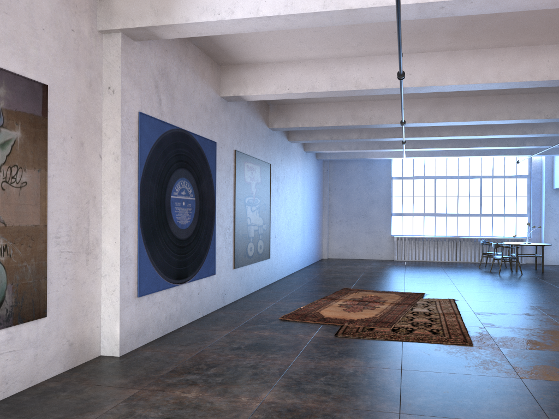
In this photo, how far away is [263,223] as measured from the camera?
10.3 meters

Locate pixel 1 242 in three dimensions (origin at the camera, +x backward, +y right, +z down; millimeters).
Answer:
(-3927, -2422, 182)

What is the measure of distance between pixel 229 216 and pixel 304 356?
3677 millimetres

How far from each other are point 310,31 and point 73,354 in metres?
4.79

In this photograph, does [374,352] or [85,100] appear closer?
[85,100]

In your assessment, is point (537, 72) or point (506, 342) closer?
point (506, 342)

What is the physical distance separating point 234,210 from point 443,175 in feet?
34.7

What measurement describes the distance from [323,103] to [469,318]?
5469mm

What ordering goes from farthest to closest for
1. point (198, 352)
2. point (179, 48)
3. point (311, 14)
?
point (179, 48), point (198, 352), point (311, 14)

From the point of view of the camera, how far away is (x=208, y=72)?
24.3 feet

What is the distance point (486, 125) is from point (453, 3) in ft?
25.0

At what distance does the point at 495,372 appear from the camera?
4.74 metres

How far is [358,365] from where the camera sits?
4938 mm

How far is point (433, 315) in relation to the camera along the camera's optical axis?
7.43 metres

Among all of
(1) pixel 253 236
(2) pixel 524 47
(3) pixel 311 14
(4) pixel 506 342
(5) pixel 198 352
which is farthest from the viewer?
(1) pixel 253 236

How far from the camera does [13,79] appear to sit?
13.2 feet

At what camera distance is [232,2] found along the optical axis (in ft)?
15.7

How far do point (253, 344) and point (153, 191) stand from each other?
2182 millimetres

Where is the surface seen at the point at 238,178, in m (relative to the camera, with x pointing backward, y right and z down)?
(-8.75, -1.11, -0.76)

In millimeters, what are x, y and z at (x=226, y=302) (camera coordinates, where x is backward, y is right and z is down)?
(-8265, -1251, 1411)

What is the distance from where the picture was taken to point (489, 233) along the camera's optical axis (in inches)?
659

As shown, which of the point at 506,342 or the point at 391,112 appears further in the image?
the point at 391,112

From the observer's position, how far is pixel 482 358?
5222 millimetres
